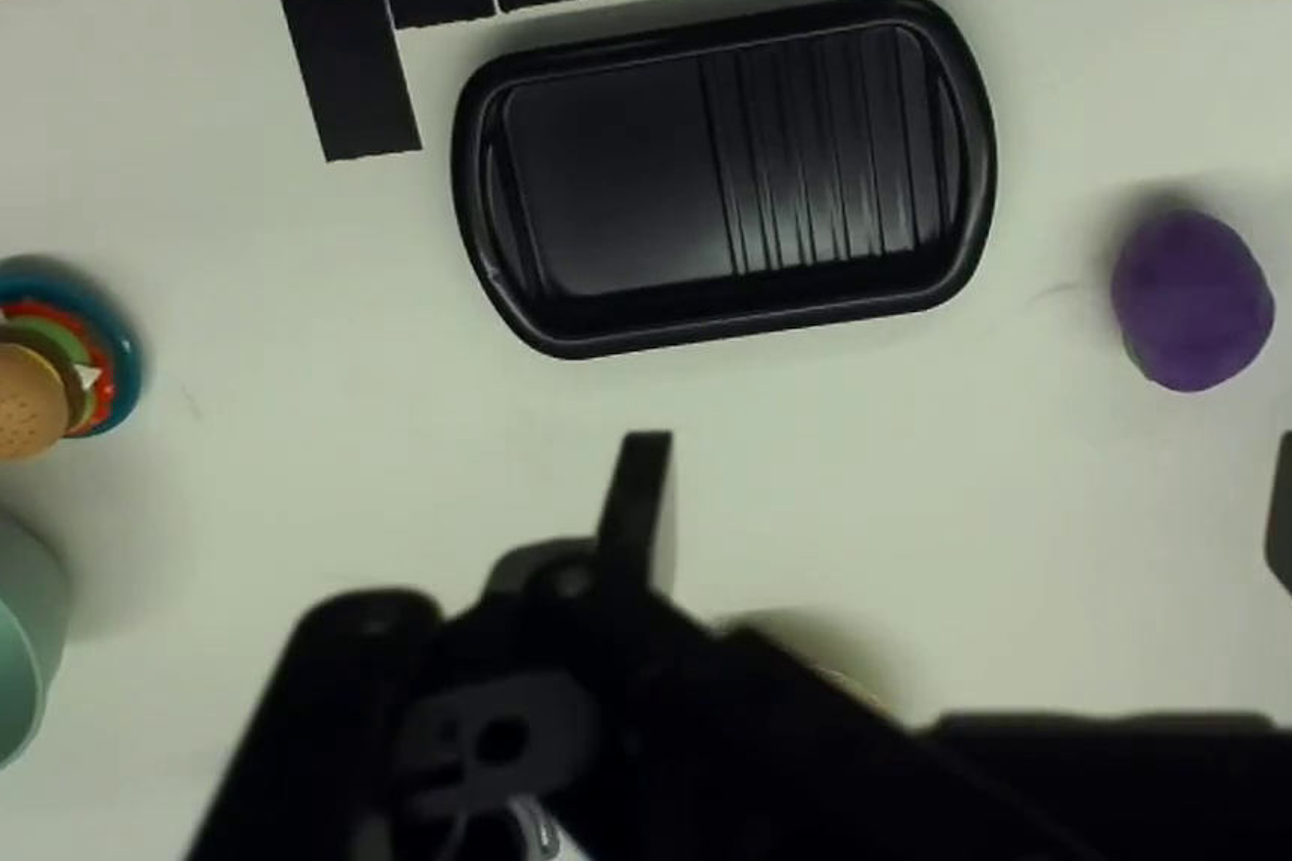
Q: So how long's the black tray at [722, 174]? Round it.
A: Around 26 centimeters.
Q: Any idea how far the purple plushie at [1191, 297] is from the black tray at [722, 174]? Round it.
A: Around 23 centimeters.
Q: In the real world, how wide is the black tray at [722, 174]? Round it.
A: Around 15 centimeters.
